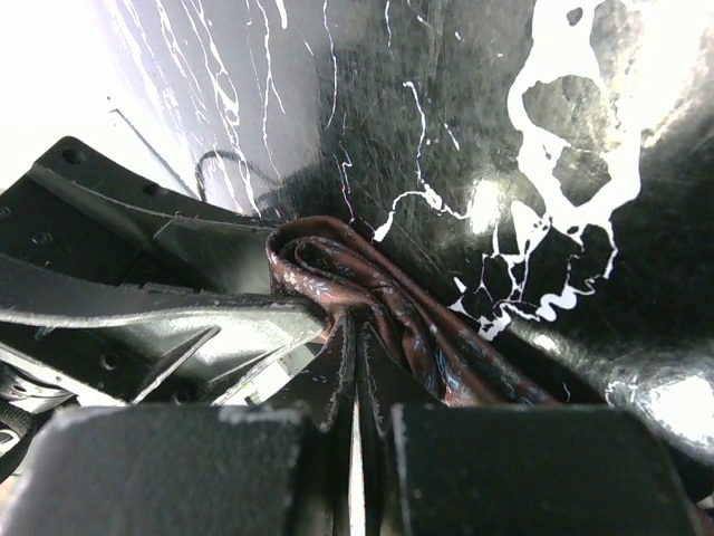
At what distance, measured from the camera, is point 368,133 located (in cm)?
11.7

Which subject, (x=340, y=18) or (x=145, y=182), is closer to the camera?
(x=340, y=18)

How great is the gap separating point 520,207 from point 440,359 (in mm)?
55

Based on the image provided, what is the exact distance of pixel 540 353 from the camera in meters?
0.106

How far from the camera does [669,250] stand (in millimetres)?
67

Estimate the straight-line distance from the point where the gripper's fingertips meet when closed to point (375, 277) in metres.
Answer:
0.021

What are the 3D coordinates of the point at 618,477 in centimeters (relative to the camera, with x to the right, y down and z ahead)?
(1.8, 1.5, 3.1)

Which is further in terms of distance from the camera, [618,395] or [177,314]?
[177,314]

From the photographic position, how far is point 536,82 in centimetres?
7.1

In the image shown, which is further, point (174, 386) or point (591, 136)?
point (174, 386)

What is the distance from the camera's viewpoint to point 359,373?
99 millimetres

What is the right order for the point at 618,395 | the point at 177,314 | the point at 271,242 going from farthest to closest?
1. the point at 271,242
2. the point at 177,314
3. the point at 618,395

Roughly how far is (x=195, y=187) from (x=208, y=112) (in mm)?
137

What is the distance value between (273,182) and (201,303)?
7.6 cm

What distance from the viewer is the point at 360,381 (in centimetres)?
9.4

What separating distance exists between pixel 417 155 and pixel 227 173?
17.5 centimetres

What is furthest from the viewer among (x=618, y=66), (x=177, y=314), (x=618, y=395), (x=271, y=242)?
(x=271, y=242)

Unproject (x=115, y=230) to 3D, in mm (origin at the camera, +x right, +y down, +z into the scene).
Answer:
(-100, -17, 177)

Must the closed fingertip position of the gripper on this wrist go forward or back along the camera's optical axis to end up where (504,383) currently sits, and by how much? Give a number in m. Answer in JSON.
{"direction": "back", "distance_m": 0.035}

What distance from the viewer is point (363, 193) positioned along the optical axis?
136mm

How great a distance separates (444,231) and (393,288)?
0.030m

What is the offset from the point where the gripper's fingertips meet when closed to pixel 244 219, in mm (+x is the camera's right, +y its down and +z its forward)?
(-43, -40, 20)

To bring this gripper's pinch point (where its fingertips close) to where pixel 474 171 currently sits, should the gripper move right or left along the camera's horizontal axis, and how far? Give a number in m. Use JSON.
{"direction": "right", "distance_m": 0.026}

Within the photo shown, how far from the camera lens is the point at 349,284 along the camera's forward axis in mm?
143

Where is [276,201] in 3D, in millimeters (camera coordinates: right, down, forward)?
(-40, -34, 206)

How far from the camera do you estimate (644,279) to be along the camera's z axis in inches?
2.89
